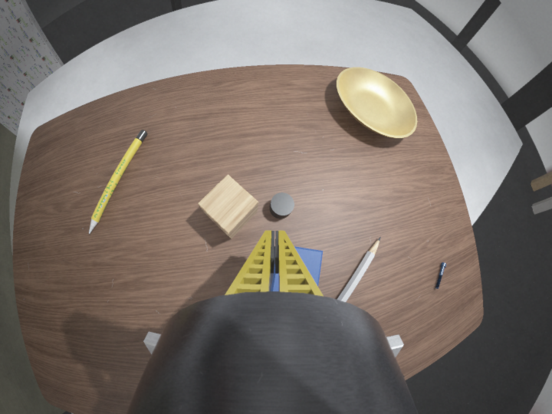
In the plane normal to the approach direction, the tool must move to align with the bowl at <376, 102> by 14.1 centimeters to the right and 11.8 centimeters up.
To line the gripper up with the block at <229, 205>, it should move 3.5 centimeters to the left and 1.3 centimeters up.
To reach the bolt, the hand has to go right.
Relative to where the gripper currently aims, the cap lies 0.6 centimeters to the right and 0.5 centimeters up.
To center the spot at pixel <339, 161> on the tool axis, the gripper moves 7.0 centimeters to the right and 3.8 centimeters up.
